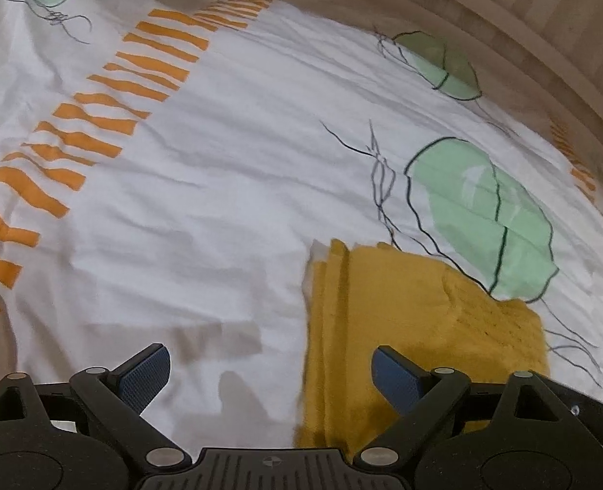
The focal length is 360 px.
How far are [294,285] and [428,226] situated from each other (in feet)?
0.570

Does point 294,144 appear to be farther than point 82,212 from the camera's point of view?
Yes

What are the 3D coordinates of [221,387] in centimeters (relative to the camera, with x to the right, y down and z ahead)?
(-4.1, 7.6, 17.8)

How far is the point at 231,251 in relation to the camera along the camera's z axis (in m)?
0.234

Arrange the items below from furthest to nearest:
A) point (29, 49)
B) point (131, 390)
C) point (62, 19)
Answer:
point (62, 19) → point (29, 49) → point (131, 390)

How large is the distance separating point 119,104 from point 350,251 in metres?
0.243

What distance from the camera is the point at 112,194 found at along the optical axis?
22.3 centimetres

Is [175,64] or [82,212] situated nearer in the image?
[82,212]

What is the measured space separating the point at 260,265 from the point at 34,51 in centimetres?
34.2

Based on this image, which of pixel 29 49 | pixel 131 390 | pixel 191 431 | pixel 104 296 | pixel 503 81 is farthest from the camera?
pixel 503 81

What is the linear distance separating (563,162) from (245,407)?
0.820 m

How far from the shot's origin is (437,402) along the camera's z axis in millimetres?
78

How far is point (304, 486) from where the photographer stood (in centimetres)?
4.8

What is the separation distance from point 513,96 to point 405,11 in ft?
1.146

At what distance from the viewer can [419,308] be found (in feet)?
0.833

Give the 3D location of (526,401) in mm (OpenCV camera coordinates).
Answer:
(61, 40, 77)

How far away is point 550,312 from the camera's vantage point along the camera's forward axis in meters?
0.333

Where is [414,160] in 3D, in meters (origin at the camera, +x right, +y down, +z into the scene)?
(0.131, -0.097, 0.396)

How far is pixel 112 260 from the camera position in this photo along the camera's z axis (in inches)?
7.68

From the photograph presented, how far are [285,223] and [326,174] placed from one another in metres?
0.086

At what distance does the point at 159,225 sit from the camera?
0.223m

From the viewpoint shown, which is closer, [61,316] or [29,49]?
[61,316]

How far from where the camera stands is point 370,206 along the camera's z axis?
32.6 cm
